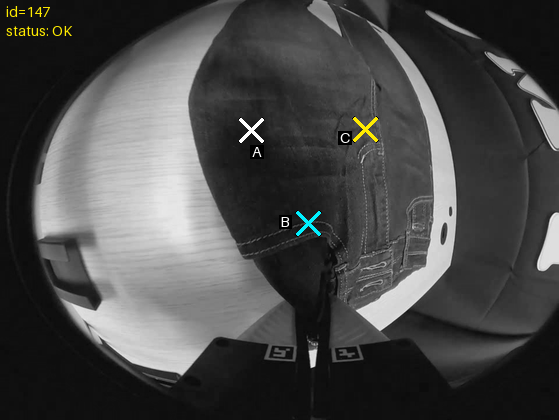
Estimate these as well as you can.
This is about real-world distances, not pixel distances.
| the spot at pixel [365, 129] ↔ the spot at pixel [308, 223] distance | 12.8 cm |
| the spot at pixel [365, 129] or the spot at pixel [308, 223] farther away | the spot at pixel [365, 129] |
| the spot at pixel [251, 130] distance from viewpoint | 12.0 cm |
